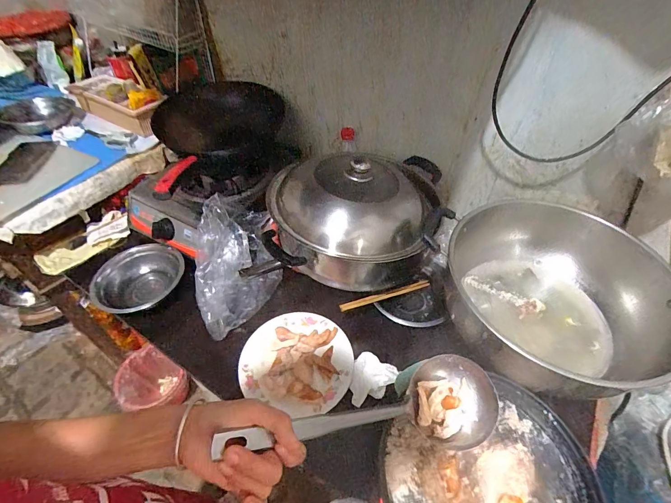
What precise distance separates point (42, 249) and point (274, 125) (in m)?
0.63

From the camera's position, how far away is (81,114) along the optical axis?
0.92 meters

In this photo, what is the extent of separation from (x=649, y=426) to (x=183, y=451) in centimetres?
76.6

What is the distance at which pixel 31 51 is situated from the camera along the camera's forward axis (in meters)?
1.01

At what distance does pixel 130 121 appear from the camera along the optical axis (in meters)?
0.86

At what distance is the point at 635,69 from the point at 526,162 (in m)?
0.19

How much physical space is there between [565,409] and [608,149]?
0.44 meters

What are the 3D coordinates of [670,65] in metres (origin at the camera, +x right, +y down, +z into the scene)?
(0.457, -0.253, 0.469)

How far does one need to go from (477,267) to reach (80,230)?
35.00 inches

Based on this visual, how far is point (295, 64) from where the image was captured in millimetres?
827

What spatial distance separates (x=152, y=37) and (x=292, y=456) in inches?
37.31

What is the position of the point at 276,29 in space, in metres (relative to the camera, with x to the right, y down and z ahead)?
(-0.123, -0.459, 0.711)

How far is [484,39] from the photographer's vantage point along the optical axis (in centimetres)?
58.8

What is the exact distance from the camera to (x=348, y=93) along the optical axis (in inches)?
34.14

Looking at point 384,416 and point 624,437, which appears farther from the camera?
point 624,437

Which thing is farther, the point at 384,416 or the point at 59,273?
the point at 59,273

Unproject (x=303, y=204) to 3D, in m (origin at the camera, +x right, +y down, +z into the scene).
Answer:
(-0.060, -0.087, 0.644)

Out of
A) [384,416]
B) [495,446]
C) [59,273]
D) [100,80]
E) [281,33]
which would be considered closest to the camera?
[384,416]

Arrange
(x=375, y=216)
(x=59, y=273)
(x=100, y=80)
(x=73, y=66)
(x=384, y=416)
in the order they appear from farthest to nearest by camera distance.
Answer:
(x=73, y=66) → (x=100, y=80) → (x=59, y=273) → (x=375, y=216) → (x=384, y=416)

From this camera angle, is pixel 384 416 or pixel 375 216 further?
pixel 375 216

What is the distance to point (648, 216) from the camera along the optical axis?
593 mm

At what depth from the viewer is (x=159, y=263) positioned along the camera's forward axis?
0.77 metres

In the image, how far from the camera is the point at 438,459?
1.479ft
